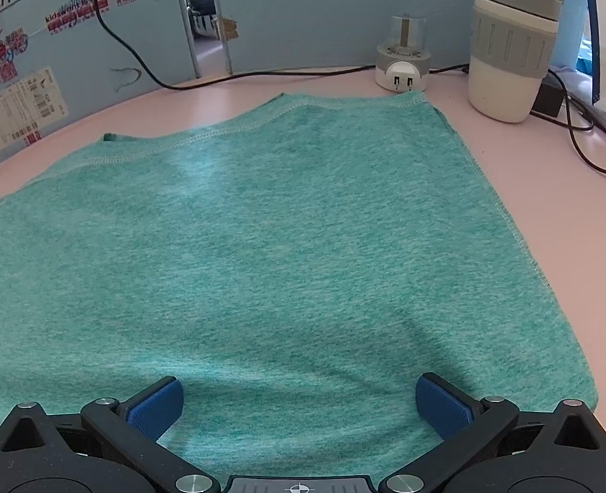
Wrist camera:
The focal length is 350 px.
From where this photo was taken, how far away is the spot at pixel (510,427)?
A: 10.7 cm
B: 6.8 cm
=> B
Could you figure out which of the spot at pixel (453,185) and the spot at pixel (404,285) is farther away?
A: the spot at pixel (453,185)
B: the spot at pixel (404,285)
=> A
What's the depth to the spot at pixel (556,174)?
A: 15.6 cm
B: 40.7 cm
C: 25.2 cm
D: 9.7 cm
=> C
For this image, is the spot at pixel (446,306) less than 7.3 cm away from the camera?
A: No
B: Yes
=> A
